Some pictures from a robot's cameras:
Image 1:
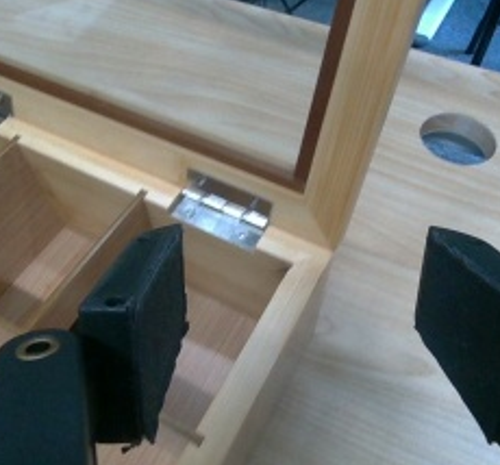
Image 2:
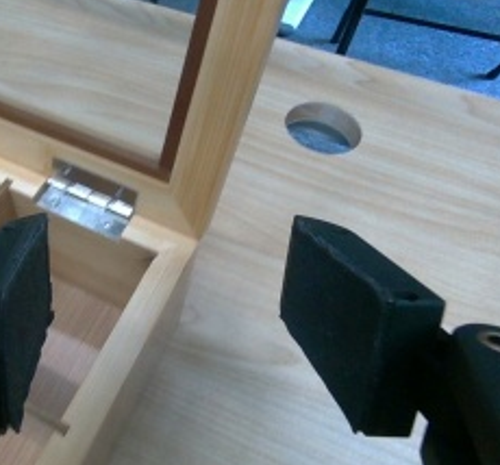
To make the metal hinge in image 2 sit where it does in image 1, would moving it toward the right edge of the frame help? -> yes
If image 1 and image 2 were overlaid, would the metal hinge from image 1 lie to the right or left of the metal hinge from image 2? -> right
